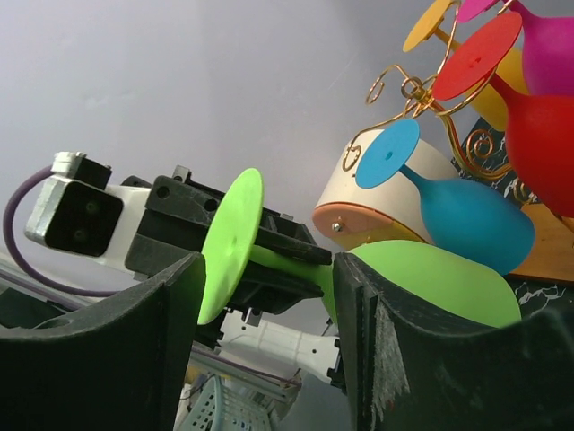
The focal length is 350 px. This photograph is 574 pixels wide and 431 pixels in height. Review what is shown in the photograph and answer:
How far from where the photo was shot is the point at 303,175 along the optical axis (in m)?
0.80

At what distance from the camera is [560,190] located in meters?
0.29

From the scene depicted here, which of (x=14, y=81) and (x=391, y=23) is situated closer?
(x=14, y=81)

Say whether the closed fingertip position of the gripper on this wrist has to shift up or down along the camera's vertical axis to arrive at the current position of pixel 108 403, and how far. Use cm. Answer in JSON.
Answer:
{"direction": "down", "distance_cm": 1.8}

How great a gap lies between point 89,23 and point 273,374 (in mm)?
851

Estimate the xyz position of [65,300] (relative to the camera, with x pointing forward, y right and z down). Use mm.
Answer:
(723, -459, 168)

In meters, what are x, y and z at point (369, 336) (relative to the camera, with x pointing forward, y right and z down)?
(0.091, 0.021, 0.030)

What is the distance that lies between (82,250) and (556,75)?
415 mm

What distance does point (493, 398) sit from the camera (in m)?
0.04

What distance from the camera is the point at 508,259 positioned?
333 mm

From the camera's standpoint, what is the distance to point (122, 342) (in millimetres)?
69

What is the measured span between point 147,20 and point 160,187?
0.61 m

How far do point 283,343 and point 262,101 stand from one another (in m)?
0.48

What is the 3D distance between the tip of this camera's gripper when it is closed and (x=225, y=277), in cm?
2.1

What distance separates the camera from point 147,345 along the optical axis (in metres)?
0.08

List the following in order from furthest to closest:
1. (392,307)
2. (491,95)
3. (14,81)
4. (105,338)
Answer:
(14,81) → (491,95) → (392,307) → (105,338)

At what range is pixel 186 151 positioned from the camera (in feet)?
2.42

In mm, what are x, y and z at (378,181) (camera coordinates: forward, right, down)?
(304, 79, -32)

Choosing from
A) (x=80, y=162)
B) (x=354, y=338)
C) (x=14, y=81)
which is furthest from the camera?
(x=14, y=81)

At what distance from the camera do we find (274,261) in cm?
17.6

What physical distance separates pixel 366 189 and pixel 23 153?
65.6cm

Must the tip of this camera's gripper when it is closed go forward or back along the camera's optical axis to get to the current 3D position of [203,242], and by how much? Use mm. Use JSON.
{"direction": "forward", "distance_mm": 63}

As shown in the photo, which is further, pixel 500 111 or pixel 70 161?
pixel 500 111

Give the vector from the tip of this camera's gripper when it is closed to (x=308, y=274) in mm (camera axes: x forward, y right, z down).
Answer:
(25, 18, 11)

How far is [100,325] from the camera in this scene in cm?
6.9

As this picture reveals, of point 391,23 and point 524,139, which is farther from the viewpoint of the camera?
point 391,23

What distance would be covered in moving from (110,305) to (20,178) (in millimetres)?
781
